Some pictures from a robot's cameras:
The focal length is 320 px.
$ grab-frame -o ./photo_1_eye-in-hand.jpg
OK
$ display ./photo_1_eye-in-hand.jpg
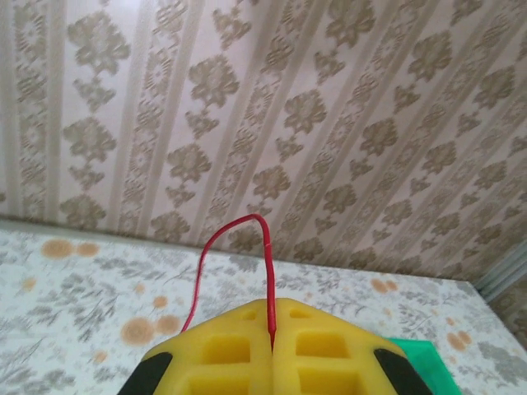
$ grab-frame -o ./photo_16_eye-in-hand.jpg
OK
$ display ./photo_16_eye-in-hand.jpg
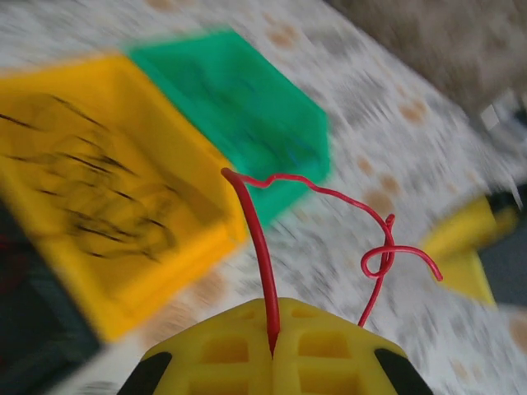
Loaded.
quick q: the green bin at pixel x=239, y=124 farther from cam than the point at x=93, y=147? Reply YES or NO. YES
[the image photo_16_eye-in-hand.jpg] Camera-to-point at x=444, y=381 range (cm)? The point at x=444, y=381 sits about 27.6 cm away.
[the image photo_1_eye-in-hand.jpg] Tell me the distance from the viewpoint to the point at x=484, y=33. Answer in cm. The camera is 45.2 cm from the point at x=484, y=33.
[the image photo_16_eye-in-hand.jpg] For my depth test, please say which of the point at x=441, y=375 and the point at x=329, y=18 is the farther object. Probably the point at x=329, y=18.
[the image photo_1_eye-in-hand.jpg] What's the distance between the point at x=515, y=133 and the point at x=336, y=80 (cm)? The distance is about 37.4 cm.
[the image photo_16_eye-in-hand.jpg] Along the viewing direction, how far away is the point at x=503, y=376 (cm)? Roughly 29.9 cm from the viewpoint.
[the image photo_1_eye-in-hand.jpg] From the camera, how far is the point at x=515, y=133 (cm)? Its depth is about 57.6 cm.
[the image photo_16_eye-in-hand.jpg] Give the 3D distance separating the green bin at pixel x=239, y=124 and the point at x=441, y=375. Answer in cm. Looks like 31.0 cm.
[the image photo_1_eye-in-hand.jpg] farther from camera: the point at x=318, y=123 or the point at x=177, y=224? The point at x=177, y=224 is further away.
